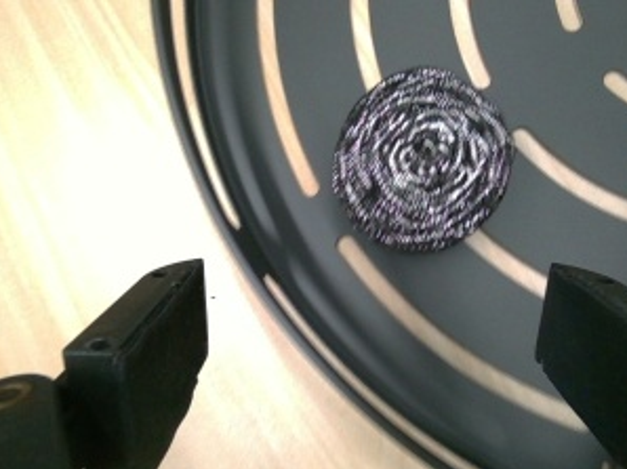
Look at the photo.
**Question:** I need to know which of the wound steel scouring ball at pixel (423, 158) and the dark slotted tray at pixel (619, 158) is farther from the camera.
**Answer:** The more distant is the dark slotted tray.

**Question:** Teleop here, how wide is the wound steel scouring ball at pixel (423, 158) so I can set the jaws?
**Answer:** I'd say 0.057 m.

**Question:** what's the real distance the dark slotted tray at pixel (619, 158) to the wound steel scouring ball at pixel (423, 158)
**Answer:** About 0.087 m, straight-line.

